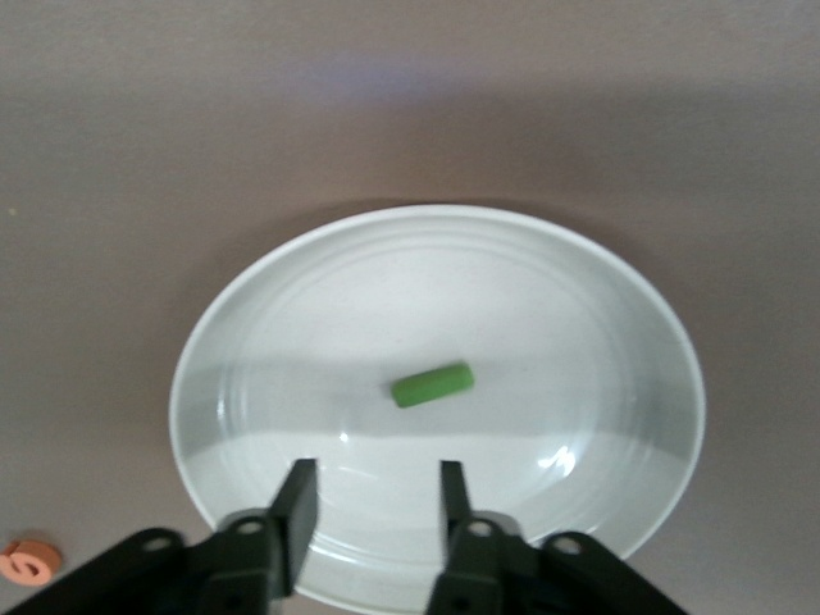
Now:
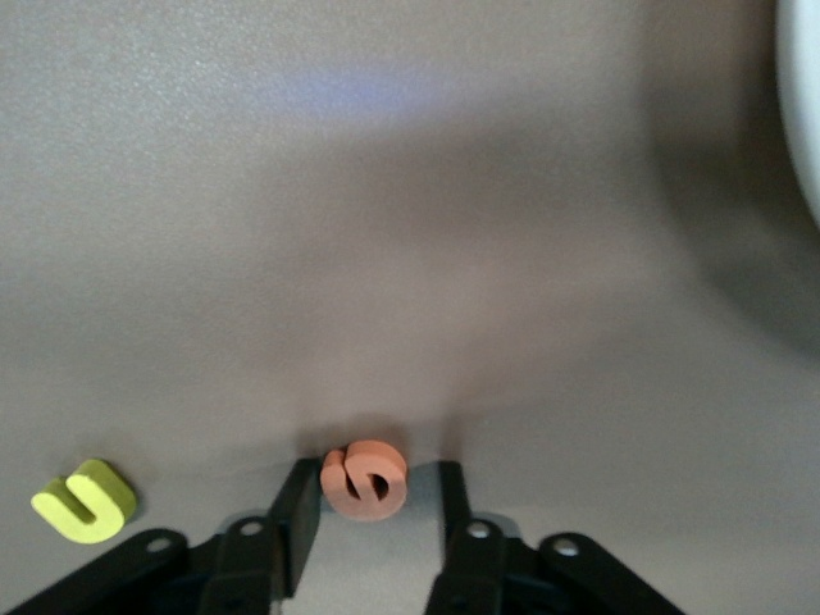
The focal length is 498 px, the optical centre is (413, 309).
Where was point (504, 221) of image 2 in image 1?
[105, 459]
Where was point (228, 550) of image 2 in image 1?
on the gripper
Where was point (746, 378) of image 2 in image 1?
hidden
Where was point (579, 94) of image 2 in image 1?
[140, 416]
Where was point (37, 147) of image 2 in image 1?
out of view
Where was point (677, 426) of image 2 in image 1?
hidden
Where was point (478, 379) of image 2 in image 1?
[99, 524]
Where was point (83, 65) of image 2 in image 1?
out of view
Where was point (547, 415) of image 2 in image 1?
hidden
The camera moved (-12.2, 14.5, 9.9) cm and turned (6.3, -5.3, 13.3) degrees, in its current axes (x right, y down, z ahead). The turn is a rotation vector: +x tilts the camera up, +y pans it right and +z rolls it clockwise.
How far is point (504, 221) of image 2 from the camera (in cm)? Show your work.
Match in image 1: (105, 459)
Lens distortion: small
Corrected for the turn = (105, 459) rotated by (-6.3, 5.3, -13.3) degrees = (201, 574)
Shift in y = 574 − 221 = 353 px
Pixels from centre = 574 − 309 = 265 px
Depth = (focal length × move down − pixels from centre × move ahead) / shift = (498 × 14.5 − 265 × 9.9) / 353 = (7221 − 2623.5) / 353 = 4597.5 / 353 = 13.0 cm
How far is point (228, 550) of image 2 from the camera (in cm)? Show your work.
Match in image 1: it moves with the camera, so can't triangulate
Depth ≈ 10.9 cm
